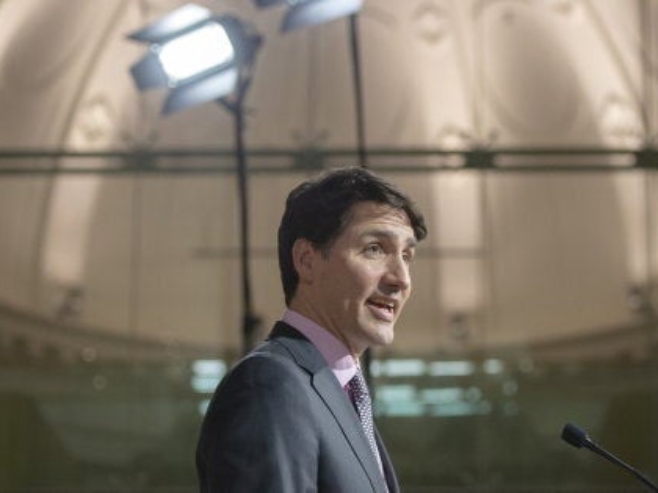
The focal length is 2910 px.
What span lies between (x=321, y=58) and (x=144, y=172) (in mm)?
1374

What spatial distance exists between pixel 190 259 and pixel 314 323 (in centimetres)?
1383

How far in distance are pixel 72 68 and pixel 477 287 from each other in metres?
3.04

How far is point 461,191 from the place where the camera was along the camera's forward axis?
18.7 meters

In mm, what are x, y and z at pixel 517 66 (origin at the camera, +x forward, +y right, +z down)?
(18903, 1228, -1172)

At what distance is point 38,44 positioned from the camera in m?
19.2

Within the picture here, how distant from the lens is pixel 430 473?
59.8 ft

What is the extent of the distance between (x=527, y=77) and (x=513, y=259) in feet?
4.05

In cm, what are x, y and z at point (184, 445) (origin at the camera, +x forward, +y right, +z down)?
(1826, -91, 125)

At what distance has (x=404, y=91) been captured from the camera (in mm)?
18869

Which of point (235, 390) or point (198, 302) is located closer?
point (235, 390)

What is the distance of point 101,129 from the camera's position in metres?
18.9

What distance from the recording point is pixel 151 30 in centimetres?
1312

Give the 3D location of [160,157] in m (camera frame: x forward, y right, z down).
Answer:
(18.90, -1.09, -0.58)

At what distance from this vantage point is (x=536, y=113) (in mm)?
18805

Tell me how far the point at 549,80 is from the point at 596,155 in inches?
23.2

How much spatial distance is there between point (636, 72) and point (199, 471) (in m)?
14.6

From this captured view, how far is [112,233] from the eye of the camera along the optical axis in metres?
18.7

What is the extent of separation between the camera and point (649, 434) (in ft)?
60.1

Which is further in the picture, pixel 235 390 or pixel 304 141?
pixel 304 141
